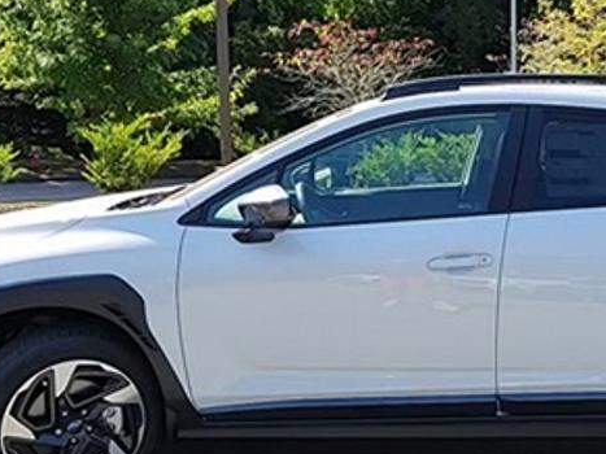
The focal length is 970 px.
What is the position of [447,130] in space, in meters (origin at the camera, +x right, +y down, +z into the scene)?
(0.61, -0.41, 4.03)

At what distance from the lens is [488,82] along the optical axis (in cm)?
422

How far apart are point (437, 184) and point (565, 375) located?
3.13ft

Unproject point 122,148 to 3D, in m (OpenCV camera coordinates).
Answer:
(-2.32, -1.02, 13.02)

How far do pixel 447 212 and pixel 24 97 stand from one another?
25211 mm

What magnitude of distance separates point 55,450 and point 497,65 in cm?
2763

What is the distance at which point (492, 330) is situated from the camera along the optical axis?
12.3ft

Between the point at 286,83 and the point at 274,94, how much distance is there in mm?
502

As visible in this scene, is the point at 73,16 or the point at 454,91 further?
the point at 73,16

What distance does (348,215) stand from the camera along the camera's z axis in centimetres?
393

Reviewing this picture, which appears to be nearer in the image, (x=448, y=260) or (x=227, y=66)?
(x=448, y=260)

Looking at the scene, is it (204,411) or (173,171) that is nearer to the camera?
(204,411)

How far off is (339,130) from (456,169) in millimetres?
536

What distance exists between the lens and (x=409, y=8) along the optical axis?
31.8 metres

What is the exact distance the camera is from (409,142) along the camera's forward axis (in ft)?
13.6

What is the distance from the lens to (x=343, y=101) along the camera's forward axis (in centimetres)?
2404

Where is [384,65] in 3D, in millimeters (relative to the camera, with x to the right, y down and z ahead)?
(2074, -4068, 24391)

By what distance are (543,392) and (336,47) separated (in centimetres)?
2148

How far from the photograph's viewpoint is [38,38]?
15627 mm

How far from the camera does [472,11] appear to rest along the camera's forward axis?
31.4 metres

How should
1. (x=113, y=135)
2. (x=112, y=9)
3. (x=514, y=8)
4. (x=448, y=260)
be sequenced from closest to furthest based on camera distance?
(x=448, y=260) < (x=113, y=135) < (x=112, y=9) < (x=514, y=8)

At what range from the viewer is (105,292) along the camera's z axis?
3.90m

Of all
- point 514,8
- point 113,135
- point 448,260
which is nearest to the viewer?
point 448,260
